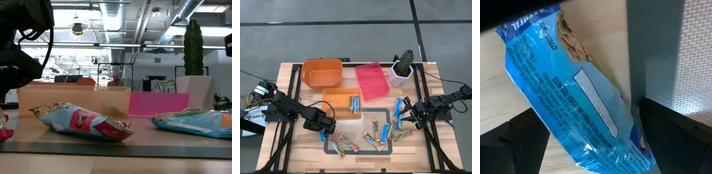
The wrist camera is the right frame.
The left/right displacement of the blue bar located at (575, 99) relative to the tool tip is 1.3cm left.
